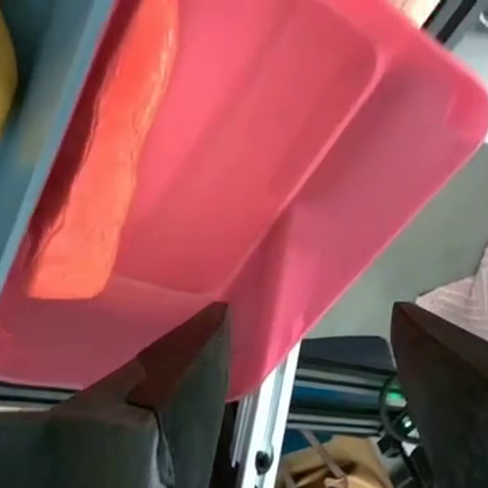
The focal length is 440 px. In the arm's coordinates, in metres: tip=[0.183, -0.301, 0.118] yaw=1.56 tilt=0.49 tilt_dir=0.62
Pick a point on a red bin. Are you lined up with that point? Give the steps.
Red bin: at (377, 149)
Spot straight below the gripper: (211, 114)
Gap right in the picture ~ 0.067 m
Gap up in the picture ~ -0.011 m
Picture right, in the arm's axes = (cos(yaw), sin(yaw)) = (cos(1.56), sin(1.56)) = (0.011, 1.000)
Picture up, in the arm's axes = (-sin(yaw), cos(yaw)) = (-1.000, 0.011)
Move = gap right * picture right + gap up * picture up = 0.067 * (0.011, 1.000) + (-0.011) * (-1.000, 0.011) = (0.012, 0.067) m
Target = tip + move = (0.183, -0.301) + (0.012, 0.067) = (0.195, -0.234) m
Distance to move = sqrt(0.012**2 + 0.067**2) = 0.068 m
Lined up (within 0.02 m)? 0.068 >= 0.02, so no
